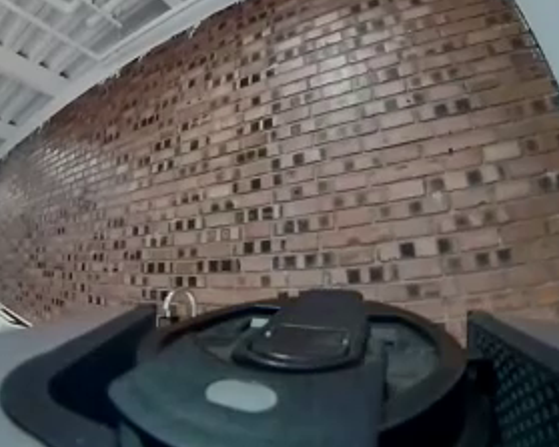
Prompt: Let me know the depth of pixel [137, 149].
A: 6.02 meters
B: 3.09 meters
C: 1.59 meters
D: 0.82 meters
Response: C

Prompt: Give the 3D distance separating pixel [531, 21] and pixel [33, 51].
A: 1.76 meters
B: 3.59 meters
C: 0.42 meters
D: 0.86 meters
Response: B

Prompt: Please compare pixel [531, 21] and pixel [89, 151] and say which is nearer to the camera.
A: pixel [89, 151]
B: pixel [531, 21]
Response: B

Prompt: Estimate the distance that separates pixel [137, 149] and pixel [89, 151].
A: 2.28 meters
B: 1.17 meters
C: 0.60 meters
D: 4.44 meters
Response: C

